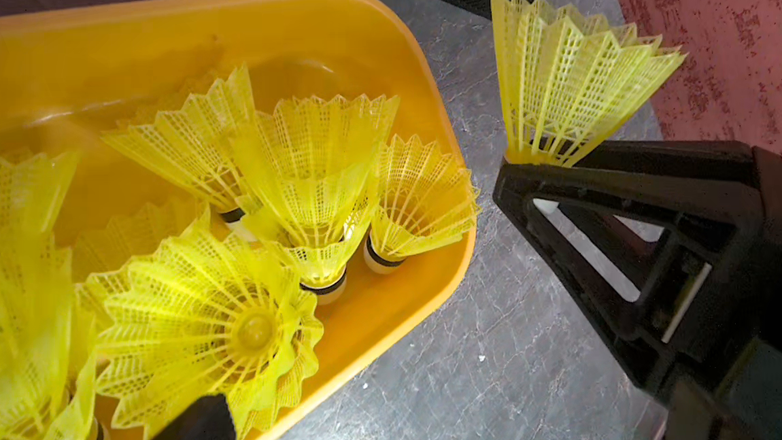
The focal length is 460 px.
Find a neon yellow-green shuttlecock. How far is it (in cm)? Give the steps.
Position in the image: (582, 71)
Endpoints: (498, 76), (658, 87)
Apparent size = sqrt((658 - 498)^2 + (87 - 76)^2) = 160 px
Physical size: about 5.1 cm
Depth = focal length * physical size / apparent size = 460 * 5.1 / 160 = 14.7 cm
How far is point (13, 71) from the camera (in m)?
0.164
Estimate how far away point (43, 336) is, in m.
0.134
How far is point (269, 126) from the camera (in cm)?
21.4
